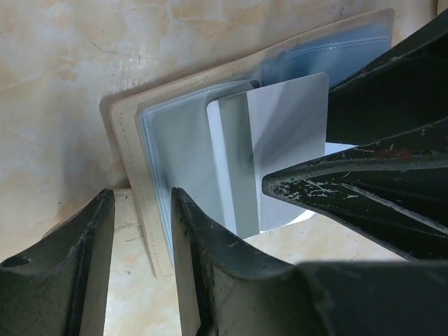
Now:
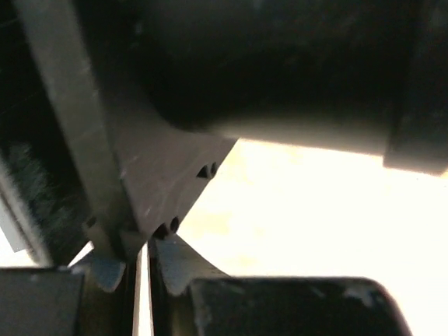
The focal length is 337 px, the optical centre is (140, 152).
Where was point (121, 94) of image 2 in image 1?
moved
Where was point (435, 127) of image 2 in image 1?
moved
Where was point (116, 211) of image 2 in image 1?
on the gripper
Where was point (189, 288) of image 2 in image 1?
on the gripper
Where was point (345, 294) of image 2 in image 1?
on the gripper
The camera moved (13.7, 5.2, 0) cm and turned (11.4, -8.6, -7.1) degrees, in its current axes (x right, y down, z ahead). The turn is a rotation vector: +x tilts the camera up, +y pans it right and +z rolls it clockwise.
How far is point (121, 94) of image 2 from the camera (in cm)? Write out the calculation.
In image 1: it moved, so can't triangulate
Estimated depth ~ 5.3 cm
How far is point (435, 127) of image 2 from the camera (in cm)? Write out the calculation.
In image 1: it moved, so can't triangulate
Estimated depth ~ 3.8 cm
